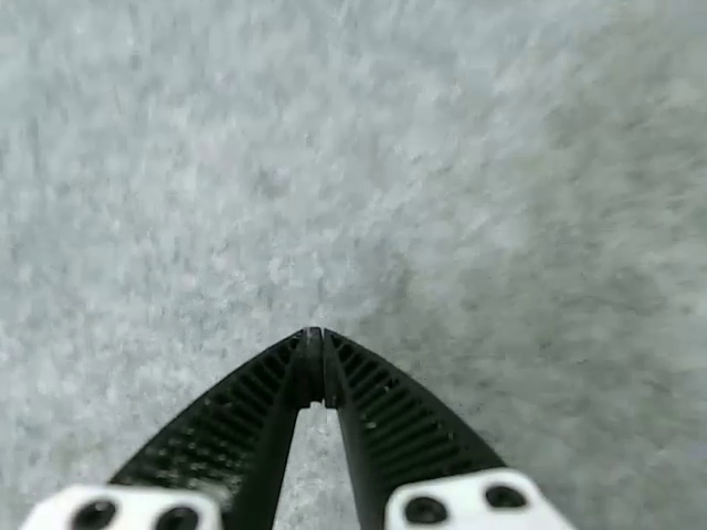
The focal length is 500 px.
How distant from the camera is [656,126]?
0.156 m

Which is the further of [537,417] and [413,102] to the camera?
[413,102]

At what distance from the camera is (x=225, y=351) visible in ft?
0.524

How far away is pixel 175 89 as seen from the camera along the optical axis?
0.185 metres

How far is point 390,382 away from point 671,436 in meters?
0.088

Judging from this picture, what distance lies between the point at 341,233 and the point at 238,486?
9.6cm

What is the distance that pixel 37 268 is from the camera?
0.176m

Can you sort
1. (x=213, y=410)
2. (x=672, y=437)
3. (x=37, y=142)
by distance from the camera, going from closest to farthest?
1. (x=213, y=410)
2. (x=672, y=437)
3. (x=37, y=142)

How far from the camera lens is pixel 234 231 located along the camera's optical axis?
6.64 inches

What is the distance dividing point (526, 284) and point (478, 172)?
0.126 ft

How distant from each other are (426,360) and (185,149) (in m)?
0.110

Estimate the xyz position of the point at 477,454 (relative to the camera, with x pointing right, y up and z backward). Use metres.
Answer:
(0.023, -0.033, -0.084)

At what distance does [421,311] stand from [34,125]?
160 millimetres

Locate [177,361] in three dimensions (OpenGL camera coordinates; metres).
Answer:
(-0.052, -0.033, -0.161)

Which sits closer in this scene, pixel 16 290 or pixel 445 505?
pixel 445 505

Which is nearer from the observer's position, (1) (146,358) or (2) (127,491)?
(2) (127,491)

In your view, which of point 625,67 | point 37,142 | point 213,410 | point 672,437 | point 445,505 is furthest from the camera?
point 37,142

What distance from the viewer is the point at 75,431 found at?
0.161m

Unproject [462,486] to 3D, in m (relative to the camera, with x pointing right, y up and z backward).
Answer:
(0.018, -0.034, -0.075)

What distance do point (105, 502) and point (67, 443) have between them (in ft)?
0.346

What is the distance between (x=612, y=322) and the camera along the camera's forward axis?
145 millimetres

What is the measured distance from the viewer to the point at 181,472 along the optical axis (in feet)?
0.266

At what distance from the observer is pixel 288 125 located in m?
0.175
